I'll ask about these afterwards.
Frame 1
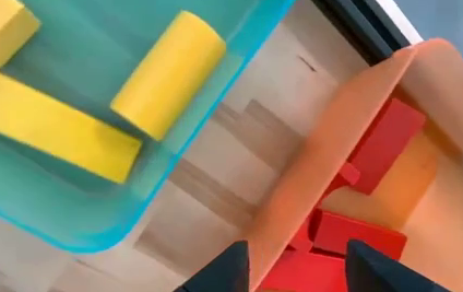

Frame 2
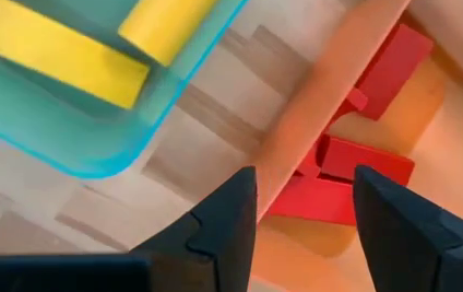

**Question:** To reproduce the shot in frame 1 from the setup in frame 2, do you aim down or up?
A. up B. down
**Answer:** A.

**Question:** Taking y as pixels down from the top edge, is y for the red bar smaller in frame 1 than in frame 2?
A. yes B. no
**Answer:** B.

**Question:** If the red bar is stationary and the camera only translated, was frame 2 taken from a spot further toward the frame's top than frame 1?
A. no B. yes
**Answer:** A.

